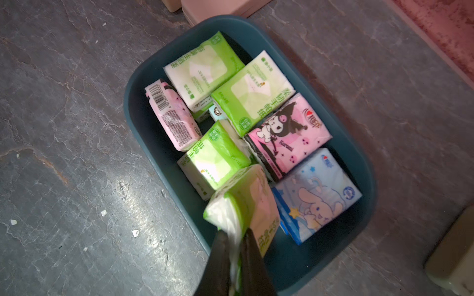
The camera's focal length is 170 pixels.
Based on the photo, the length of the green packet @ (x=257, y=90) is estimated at 7.1 cm.
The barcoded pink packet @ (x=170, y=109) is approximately 3.1 cm in width.
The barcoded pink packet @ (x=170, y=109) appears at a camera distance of 17.1 cm.
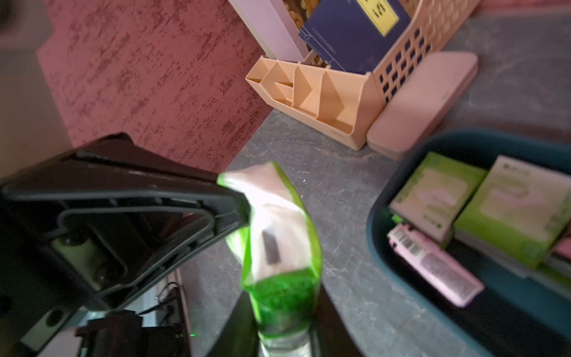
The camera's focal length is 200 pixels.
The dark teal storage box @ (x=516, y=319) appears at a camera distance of 17.3 cm.
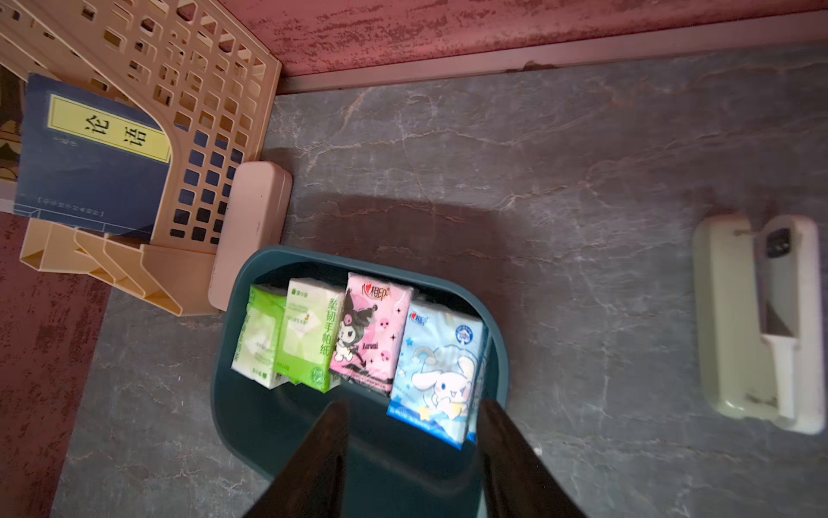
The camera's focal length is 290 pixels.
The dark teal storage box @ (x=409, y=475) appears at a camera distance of 23.7 cm.
